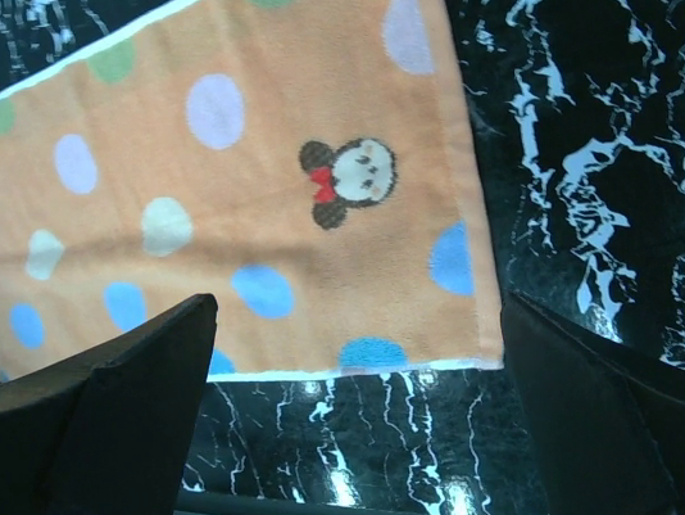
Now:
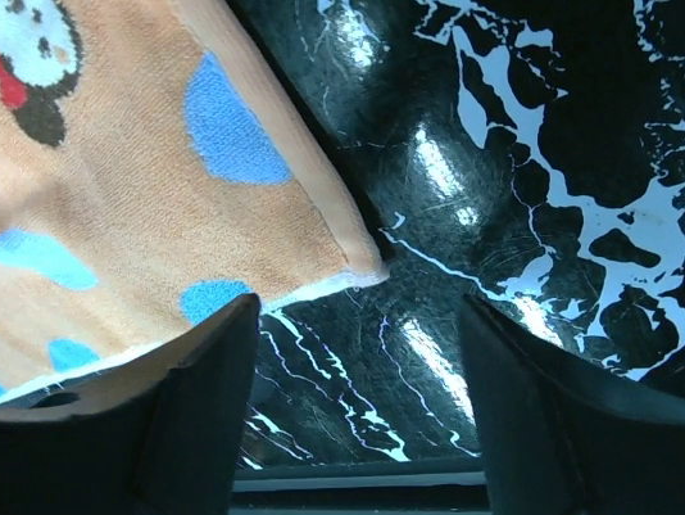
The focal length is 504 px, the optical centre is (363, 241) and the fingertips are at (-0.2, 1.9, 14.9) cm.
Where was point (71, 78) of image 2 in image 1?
[369, 202]
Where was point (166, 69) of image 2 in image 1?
[437, 220]
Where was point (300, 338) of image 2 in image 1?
[412, 395]
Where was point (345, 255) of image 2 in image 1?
[480, 347]
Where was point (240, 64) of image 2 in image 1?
[477, 231]
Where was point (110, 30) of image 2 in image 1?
[414, 191]
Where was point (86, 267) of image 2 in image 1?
[294, 304]
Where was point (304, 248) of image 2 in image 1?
[457, 336]
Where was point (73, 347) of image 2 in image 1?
[218, 358]
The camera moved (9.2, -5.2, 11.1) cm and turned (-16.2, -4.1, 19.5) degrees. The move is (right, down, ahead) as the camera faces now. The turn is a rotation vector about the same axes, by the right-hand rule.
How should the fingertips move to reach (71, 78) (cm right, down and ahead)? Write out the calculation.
In image 1: (369, 202)
Lens distortion: small
With the camera's turn undone = (369, 202) rotated by (16.2, 4.1, -19.5) degrees = (367, 48)
Disparity in x = 367 − 71 = 296 px
Pixels from centre = 367 − 363 = 4 px
Depth = (focal length × move right − pixels from centre × move ahead) ÷ disparity = (504 × 9.2 − 4 × 11.1) ÷ 296 = (4636.8 − 44.4) ÷ 296 = 4592.4 ÷ 296 = 15.5 cm
Right of the camera = (x − centre x) × depth ÷ focal length = (71 − 363) × 15.5 ÷ 504 = -9.0 cm
Down from the camera = (y − centre y) × depth ÷ focal length = (78 − 241) × 15.5 ÷ 504 = -5.0 cm
From the fingertips = (right, down, depth) − fingertips = (-9.0, -5.0, 15.5) − (-0.2, 1.9, 14.9) = (-8.8, -6.9, 0.6) cm
Between the fingers? no
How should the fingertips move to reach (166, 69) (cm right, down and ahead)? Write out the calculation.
In image 1: (437, 220)
Lens distortion: small
With the camera's turn undone = (437, 220) rotated by (16.2, 4.1, -19.5) degrees = (442, 41)
Disparity in x = 442 − 166 = 276 px
Pixels from centre = 442 − 363 = 79 px
Depth = (focal length × move right − pixels from centre × move ahead) ÷ disparity = (504 × 9.2 − 79 × 11.1) ÷ 276 = (4636.8 − 876.9) ÷ 276 = 3759.9 ÷ 276 = 13.6 cm
Right of the camera = (x − centre x) × depth ÷ focal length = (166 − 363) × 13.6 ÷ 504 = -5.3 cm
Down from the camera = (y − centre y) × depth ÷ focal length = (69 − 241) × 13.6 ÷ 504 = -4.6 cm
From the fingertips = (right, down, depth) − fingertips = (-5.3, -4.6, 13.6) − (-0.2, 1.9, 14.9) = (-5.1, -6.5, -1.3) cm
Between the fingers? no
